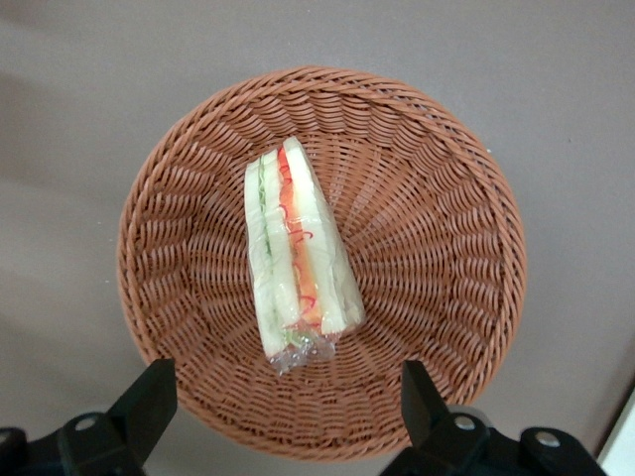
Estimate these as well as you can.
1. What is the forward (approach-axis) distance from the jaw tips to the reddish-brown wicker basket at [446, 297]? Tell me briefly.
14.8 centimetres.
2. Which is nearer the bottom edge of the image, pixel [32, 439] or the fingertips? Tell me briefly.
Pixel [32, 439] is closer to the bottom edge than the fingertips.
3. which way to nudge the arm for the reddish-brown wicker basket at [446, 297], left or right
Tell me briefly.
Right, judging by the image.
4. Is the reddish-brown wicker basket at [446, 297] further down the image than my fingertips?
No.
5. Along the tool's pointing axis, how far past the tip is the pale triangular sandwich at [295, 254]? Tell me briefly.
6.6 centimetres in the pointing direction.
